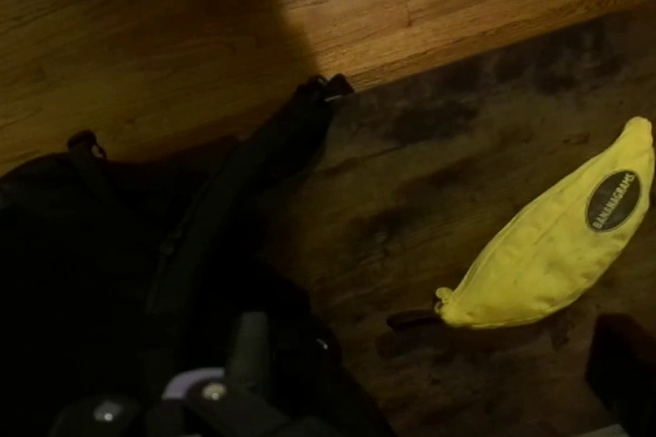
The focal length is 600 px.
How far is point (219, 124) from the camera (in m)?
1.218
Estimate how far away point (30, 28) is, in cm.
113.8
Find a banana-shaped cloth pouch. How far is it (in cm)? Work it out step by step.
Location: (557, 246)
Endpoints: (468, 327), (654, 160)
Apparent span = sqrt((654 - 468)**2 + (327 - 160)**2) = 250 px
Physical span ~ 18.6 cm
Depth = focal length * physical span / apparent span = 600 * 18.6 / 250 = 44.6 cm
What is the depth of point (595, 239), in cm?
44.4
